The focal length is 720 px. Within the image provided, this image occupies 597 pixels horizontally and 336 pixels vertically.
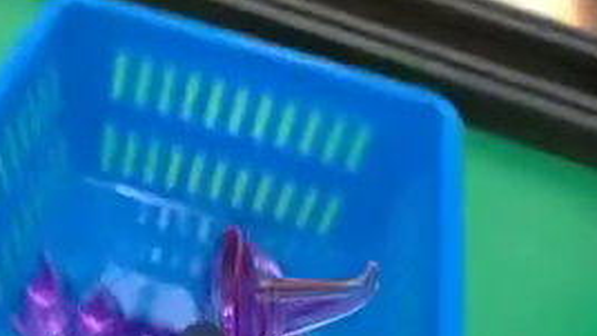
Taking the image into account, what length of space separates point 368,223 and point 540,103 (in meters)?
0.11

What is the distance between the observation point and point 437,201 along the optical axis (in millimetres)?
178

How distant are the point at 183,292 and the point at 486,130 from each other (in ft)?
0.49

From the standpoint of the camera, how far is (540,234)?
25.7 cm

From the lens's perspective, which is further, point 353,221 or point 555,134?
point 555,134

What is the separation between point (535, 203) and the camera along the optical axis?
10.58 inches

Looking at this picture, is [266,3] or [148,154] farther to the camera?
[266,3]

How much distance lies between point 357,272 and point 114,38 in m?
0.10

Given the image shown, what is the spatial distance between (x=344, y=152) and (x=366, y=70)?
94 millimetres

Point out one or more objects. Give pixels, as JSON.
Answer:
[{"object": "purple trinket", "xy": [263, 297]}]

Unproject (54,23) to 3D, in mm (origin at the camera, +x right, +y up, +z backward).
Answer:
(-62, 37, -180)

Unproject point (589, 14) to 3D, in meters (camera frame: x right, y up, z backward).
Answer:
(0.139, 0.074, -0.390)

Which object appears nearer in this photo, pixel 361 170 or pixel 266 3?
pixel 361 170

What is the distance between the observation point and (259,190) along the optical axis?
212 mm

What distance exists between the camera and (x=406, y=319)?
17.4 cm

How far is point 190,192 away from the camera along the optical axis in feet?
0.70

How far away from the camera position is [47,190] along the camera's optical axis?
193mm

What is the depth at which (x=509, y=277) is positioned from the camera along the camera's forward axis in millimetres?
236
